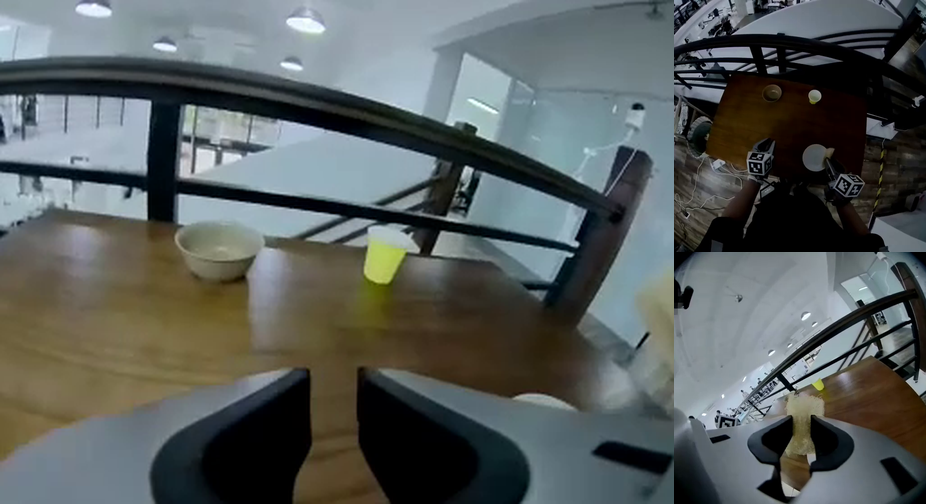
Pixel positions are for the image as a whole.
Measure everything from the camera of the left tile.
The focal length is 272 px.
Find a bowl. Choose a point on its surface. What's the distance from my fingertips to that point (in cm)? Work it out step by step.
Where the fingertips would meet: at (352, 362), depth ~ 11.0 cm
Bowl: at (222, 251), depth ~ 40.9 cm
Forward = object depth - fingertip depth = 40.9 - 11.0 = 29.9 cm
Right of the fingertips ~ -18.2 cm
Down from the fingertips ~ -3.3 cm
Straight-line distance = sqrt(forward**2 + right**2 + down**2) = sqrt(29.9**2 + (-18.2)**2 + (-3.3)**2) = 35.2 cm
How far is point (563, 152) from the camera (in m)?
2.92
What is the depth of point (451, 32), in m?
2.38
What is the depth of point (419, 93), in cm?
324.9
